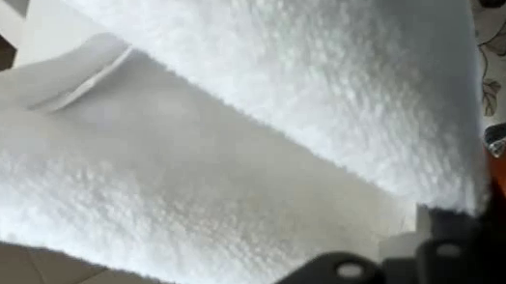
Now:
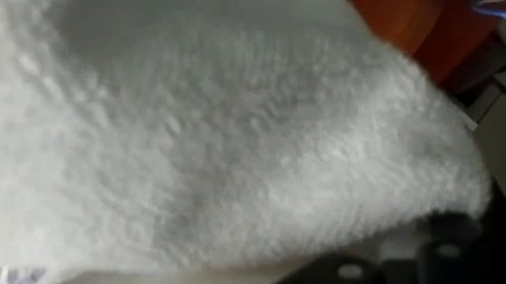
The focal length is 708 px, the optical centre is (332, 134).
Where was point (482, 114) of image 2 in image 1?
out of view
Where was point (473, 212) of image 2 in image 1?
on the gripper
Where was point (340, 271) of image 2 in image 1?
on the gripper
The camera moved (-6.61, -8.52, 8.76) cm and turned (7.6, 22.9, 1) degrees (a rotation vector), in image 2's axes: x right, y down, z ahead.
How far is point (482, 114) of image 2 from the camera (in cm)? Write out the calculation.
In image 1: out of view, so can't triangulate
Depth ≈ 260.3 cm
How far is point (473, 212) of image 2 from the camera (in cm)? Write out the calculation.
In image 1: it moves with the camera, so can't triangulate
Depth ≈ 14.5 cm
